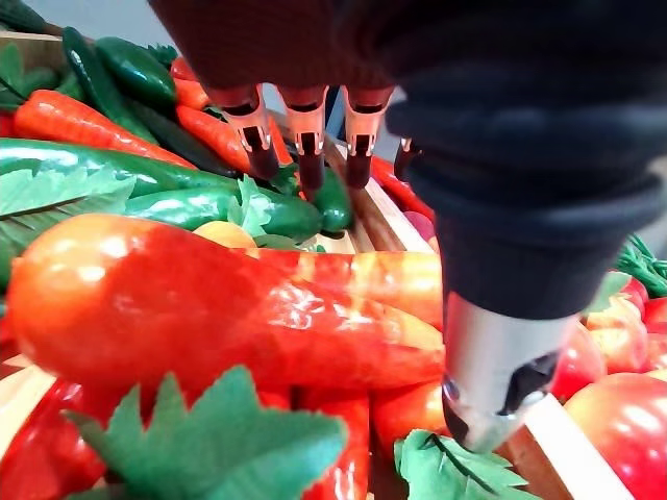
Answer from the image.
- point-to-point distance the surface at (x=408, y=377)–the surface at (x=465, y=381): 52mm.
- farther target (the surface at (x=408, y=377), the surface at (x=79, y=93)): The surface at (x=79, y=93).
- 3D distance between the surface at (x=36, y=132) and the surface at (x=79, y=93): 116mm.
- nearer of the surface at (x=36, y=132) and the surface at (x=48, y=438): The surface at (x=48, y=438).
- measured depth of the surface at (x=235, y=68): 82mm.
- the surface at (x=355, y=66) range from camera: 77mm.
